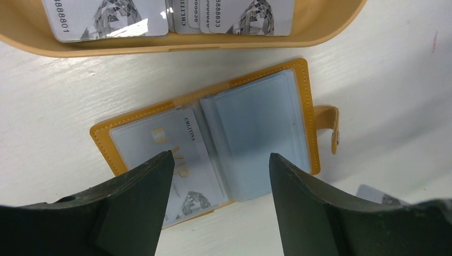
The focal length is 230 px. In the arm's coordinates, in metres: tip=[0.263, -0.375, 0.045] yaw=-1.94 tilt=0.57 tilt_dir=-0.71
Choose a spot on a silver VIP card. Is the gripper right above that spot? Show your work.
Silver VIP card: at (83, 20)
Where the gripper would land: (216, 143)
Gap right in the image ≈ -0.067 m
Gap up in the image ≈ 0.079 m
Image right, in the arm's axes = (cos(yaw), sin(yaw)) = (cos(-1.94), sin(-1.94)) = (-0.361, -0.933)
Image up, in the arm's axes = (-sin(yaw), cos(yaw)) = (0.933, -0.361)
Move = gap right × image right + gap up × image up = -0.067 × (-0.361, -0.933) + 0.079 × (0.933, -0.361) = (0.098, 0.034) m
New position = tip + move = (0.263, -0.375) + (0.098, 0.034) = (0.361, -0.341) m
Length of the move = √(0.098² + 0.034²) = 0.104 m
Lined up (within 0.02 m)? 0.104 ≥ 0.02, so no
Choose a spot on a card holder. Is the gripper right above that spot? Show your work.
Card holder: at (250, 117)
Where the gripper would land: (216, 143)
Gap right in the image ≈ 0.024 m
Gap up in the image ≈ 0.019 m
Image right, in the arm's axes = (cos(yaw), sin(yaw)) = (cos(-1.94), sin(-1.94)) = (-0.361, -0.933)
Image up, in the arm's axes = (-sin(yaw), cos(yaw)) = (0.933, -0.361)
Move = gap right × image right + gap up × image up = 0.024 × (-0.361, -0.933) + 0.019 × (0.933, -0.361) = (0.009, -0.029) m
New position = tip + move = (0.263, -0.375) + (0.009, -0.029) = (0.272, -0.404) m
Length of the move = √(0.009² + (-0.029)²) = 0.030 m
Lined up (within 0.02 m)? 0.030 ≥ 0.02, so no
